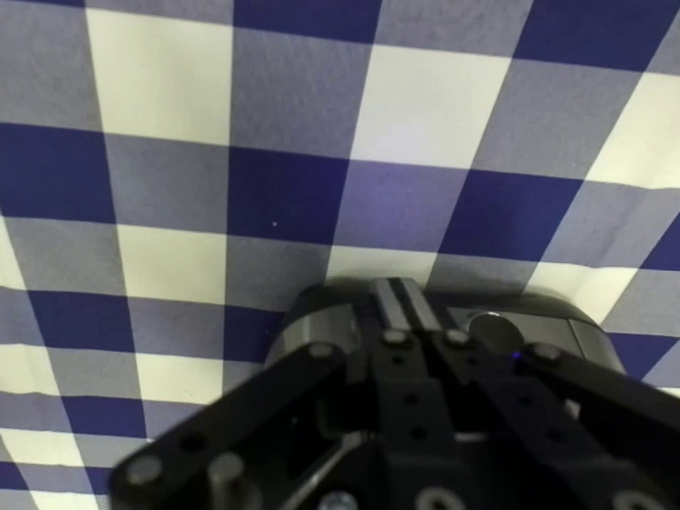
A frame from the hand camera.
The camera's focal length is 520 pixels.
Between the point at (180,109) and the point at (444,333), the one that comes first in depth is the point at (444,333).
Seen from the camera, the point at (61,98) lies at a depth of 17.1 centimeters.
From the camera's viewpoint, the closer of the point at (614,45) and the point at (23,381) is the point at (614,45).
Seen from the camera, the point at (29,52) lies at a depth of 16.0 centimeters.
